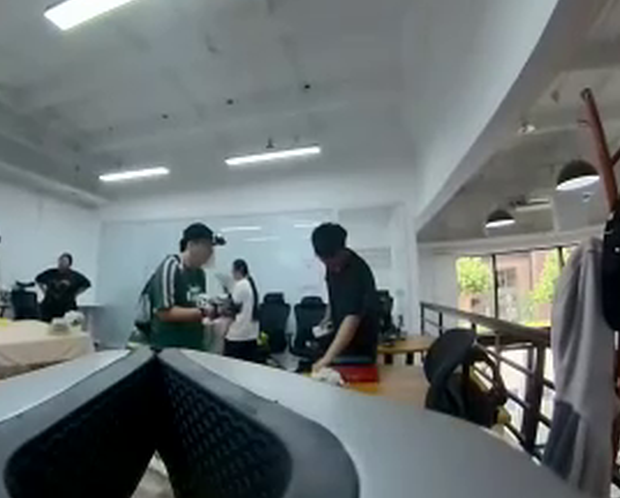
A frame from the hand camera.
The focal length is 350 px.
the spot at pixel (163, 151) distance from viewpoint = 5.25 m
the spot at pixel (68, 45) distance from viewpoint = 2.45 m
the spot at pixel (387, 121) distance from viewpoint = 5.24 m
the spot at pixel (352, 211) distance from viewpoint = 5.34 m
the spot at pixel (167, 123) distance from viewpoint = 4.50 m
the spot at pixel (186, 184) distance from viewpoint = 5.33 m
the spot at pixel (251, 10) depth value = 2.69 m
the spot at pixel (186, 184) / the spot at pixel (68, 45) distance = 3.07 m
